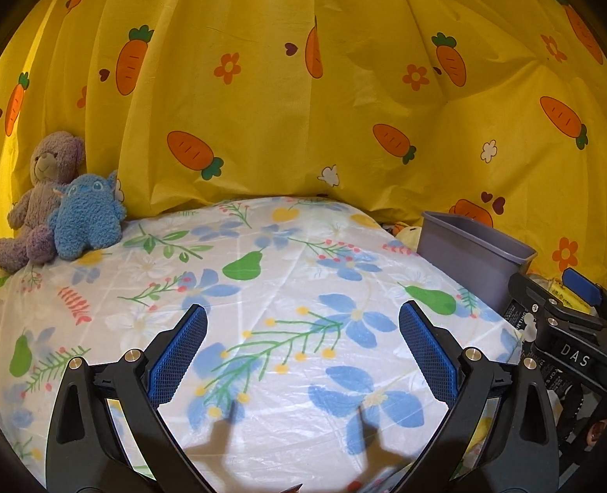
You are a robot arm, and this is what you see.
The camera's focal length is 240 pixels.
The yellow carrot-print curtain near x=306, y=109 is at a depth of 18in.
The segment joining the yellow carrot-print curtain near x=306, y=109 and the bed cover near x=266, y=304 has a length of 16in.
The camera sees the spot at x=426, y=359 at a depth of 3in.
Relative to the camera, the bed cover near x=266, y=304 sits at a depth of 11in.
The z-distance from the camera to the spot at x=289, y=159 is 21in.
